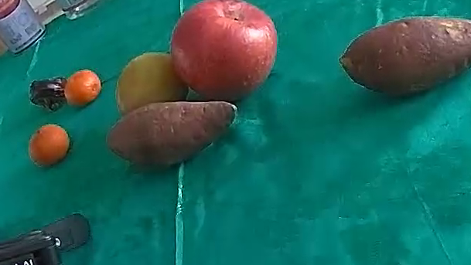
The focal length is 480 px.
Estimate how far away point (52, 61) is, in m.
0.529
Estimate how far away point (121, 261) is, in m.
0.251
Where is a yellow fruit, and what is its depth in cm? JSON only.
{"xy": [150, 79], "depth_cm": 30.2}
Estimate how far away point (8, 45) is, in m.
0.616
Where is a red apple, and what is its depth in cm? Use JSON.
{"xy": [223, 45], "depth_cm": 27.7}
